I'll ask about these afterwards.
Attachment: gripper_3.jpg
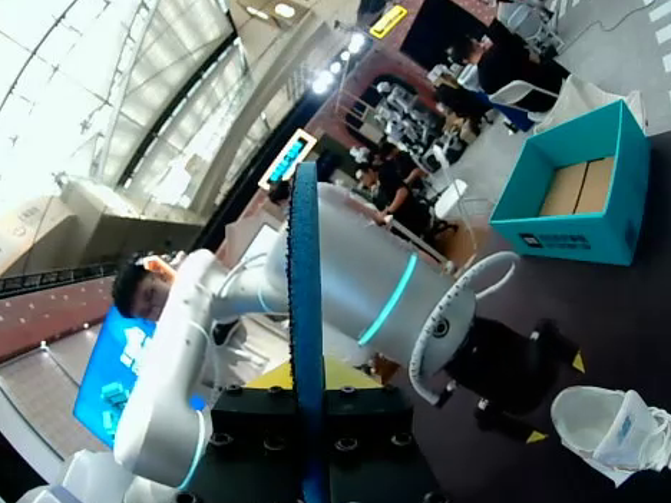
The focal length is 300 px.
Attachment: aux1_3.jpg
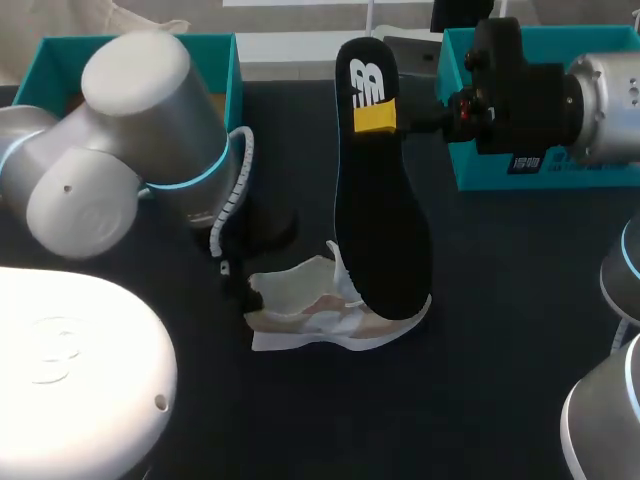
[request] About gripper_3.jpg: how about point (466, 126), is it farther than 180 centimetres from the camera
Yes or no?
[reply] Yes.
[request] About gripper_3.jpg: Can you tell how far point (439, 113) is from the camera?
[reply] Point (439, 113) sits about 445 centimetres away.
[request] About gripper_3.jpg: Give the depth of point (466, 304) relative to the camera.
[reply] Approximately 25 centimetres.
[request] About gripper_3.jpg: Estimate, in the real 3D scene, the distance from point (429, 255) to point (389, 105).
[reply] It comes to 303 centimetres.
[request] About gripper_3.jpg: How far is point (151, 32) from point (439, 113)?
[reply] Close to 495 centimetres.
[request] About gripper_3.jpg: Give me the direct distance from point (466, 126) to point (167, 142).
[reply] Best guess: 546 centimetres.
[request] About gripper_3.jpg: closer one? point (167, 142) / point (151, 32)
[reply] Point (151, 32) is nearer the lens.
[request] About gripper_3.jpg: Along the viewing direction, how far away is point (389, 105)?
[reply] About 441 centimetres from the camera.
